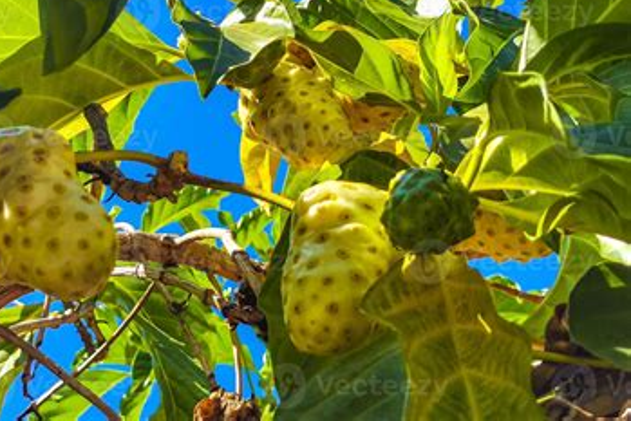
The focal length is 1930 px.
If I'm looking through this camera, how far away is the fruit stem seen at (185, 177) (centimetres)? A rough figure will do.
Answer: 114
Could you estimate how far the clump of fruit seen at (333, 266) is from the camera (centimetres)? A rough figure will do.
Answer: 99
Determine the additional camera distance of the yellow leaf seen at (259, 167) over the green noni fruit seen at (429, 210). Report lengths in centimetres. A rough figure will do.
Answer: 39
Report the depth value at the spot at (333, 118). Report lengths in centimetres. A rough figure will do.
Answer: 123
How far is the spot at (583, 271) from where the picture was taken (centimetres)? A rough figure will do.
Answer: 104
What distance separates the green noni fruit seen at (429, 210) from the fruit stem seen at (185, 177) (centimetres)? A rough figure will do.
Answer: 21
